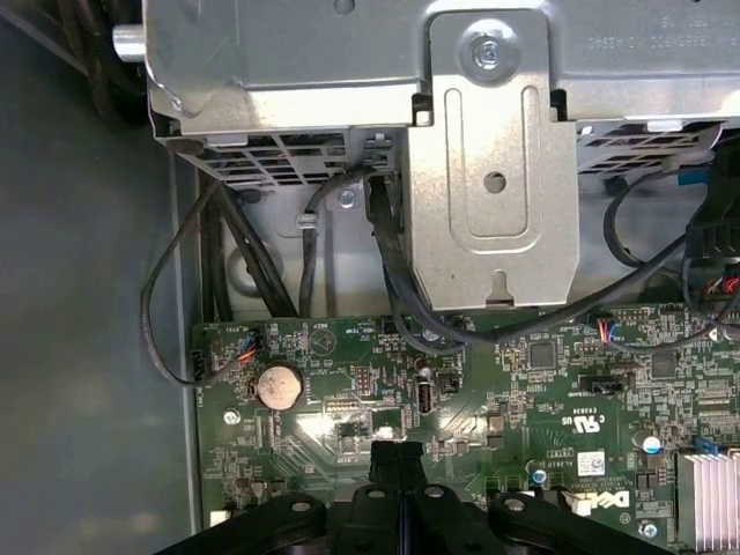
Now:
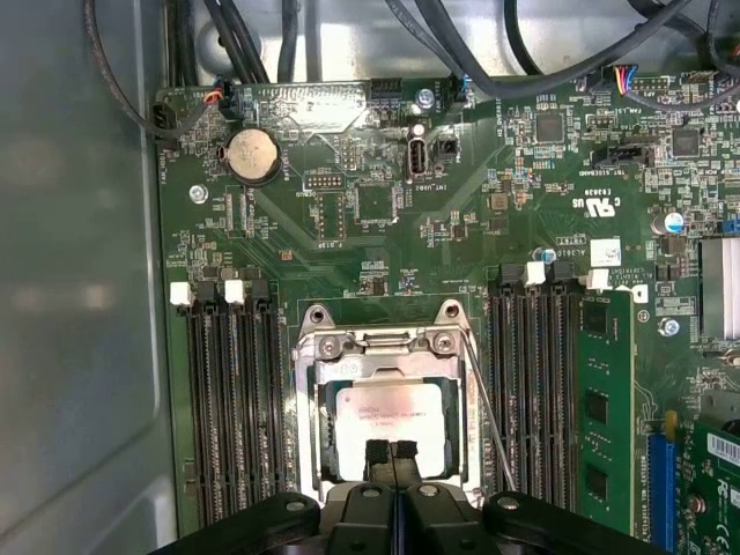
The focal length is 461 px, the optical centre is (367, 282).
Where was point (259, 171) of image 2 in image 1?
[285, 404]
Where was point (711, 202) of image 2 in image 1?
[686, 418]
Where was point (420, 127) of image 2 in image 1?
[426, 370]
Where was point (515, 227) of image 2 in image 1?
[509, 442]
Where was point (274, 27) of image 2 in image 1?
[295, 250]
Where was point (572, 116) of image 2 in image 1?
[563, 344]
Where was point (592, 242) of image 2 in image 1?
[579, 454]
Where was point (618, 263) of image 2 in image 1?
[602, 472]
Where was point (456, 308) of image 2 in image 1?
hidden
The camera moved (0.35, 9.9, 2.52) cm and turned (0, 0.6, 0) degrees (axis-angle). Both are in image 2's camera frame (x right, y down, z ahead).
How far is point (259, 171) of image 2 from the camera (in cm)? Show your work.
Same point in image 1: (285, 404)
Lens distortion: small
Without the rotation = (285, 404) rotated by (0, -0.6, 0) degrees = (280, 404)
Disparity in y = 404 − 171 = 233 px
Pixels from centre = 404 − 282 = 122 px
Depth = (focal length × move down − pixels from centre × move ahead) / disparity = (461 × 9.9 − 122 × 2.52) / 233 = (4563.9 − 307.44) / 233 = 4256.46 / 233 = 18.3 cm
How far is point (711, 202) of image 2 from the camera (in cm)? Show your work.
Same point in image 1: (686, 418)
Lens distortion: small
Without the rotation = (686, 418) rotated by (0, -0.6, 0) degrees = (679, 417)
Disparity in y = 417 − 202 = 215 px
Pixels from centre = 417 − 282 = 135 px
Depth = (focal length × move down − pixels from centre × move ahead) / disparity = (461 × 9.9 − 135 × 2.52) / 215 = (4563.9 − 340.2) / 215 = 4223.7 / 215 = 19.6 cm
